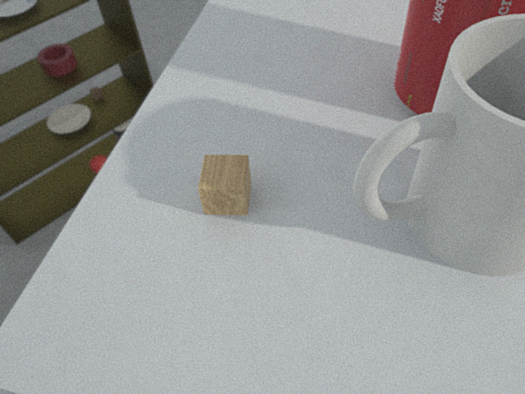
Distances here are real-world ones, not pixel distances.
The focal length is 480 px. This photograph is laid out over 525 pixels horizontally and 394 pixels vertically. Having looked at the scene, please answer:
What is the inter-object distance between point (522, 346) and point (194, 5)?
278.7 centimetres

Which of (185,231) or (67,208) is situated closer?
(185,231)

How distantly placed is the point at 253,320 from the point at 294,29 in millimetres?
237

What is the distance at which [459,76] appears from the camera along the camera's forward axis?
177 millimetres

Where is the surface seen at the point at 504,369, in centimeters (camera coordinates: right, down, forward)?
(10.2, 7.3, 20.1)

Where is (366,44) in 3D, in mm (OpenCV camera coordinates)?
(76, -111, 348)

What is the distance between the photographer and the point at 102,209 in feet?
0.873

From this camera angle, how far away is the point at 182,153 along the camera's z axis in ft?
0.951

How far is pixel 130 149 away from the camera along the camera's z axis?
11.58 inches

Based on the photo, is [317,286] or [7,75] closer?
[317,286]

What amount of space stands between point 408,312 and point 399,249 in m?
0.034

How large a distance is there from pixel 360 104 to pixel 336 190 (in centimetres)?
7.3

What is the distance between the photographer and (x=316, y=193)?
26.5 cm

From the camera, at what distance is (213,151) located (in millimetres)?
289

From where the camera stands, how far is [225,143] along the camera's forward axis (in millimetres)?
293

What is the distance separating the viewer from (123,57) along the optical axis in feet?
5.288

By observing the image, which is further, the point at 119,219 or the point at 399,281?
the point at 119,219
